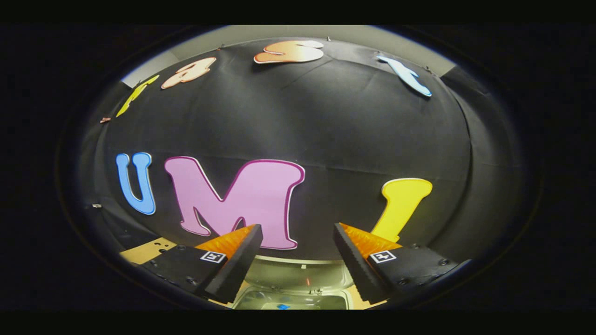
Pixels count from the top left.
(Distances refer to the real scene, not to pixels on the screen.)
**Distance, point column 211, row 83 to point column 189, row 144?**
around 0.187 m

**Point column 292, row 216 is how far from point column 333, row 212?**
around 0.088 m

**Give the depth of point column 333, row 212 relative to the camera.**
around 0.301 m

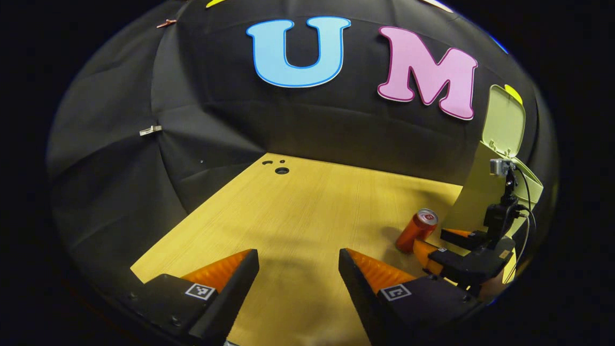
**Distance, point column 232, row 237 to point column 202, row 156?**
around 0.480 m

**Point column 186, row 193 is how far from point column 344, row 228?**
around 0.676 m

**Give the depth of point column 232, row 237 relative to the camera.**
around 0.332 m

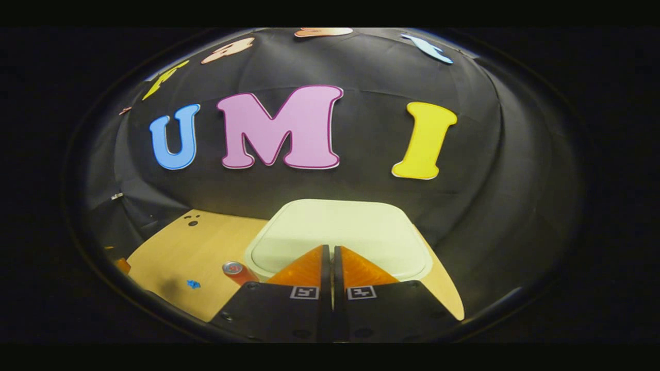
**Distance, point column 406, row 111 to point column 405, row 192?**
around 0.312 m

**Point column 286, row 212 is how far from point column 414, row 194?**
around 0.466 m

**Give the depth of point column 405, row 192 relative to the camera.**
around 0.528 m

